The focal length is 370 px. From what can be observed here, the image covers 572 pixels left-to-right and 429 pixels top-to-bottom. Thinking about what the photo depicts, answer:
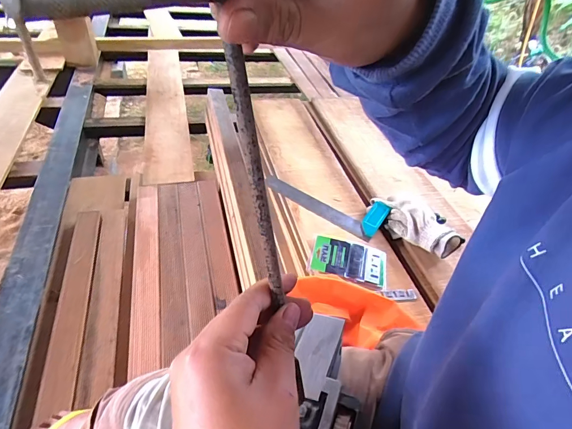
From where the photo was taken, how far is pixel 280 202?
90.7 cm

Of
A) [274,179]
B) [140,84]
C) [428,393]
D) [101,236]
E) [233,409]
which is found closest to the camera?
[233,409]

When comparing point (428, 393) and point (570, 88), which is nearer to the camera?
point (570, 88)

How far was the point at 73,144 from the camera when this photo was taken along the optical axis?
1.49 m

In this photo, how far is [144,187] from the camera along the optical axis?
1.36 m

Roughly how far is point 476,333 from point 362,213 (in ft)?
2.02

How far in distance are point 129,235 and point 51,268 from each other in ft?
0.75

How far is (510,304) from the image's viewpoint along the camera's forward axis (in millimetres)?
251

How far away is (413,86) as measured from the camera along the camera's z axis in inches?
8.89

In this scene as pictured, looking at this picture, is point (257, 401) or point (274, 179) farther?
point (274, 179)

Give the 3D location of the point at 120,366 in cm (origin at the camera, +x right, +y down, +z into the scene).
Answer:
(-38.9, 35.7, 86.6)

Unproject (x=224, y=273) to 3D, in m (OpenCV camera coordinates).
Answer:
(-0.173, 0.166, 1.046)

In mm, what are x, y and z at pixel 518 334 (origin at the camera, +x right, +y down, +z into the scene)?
(152, 78, 240)

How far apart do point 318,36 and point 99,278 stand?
108.3 centimetres

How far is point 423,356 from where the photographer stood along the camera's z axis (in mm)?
326

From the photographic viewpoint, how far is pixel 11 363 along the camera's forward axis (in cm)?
78.5

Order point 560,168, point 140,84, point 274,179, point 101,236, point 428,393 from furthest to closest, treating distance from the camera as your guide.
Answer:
1. point 140,84
2. point 101,236
3. point 274,179
4. point 428,393
5. point 560,168

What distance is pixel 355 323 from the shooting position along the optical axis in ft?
2.07

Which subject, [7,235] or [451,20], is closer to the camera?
[451,20]

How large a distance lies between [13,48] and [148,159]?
1117mm

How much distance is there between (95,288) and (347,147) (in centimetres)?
81.0

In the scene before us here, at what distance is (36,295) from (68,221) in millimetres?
426

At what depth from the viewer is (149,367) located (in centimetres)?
84.8
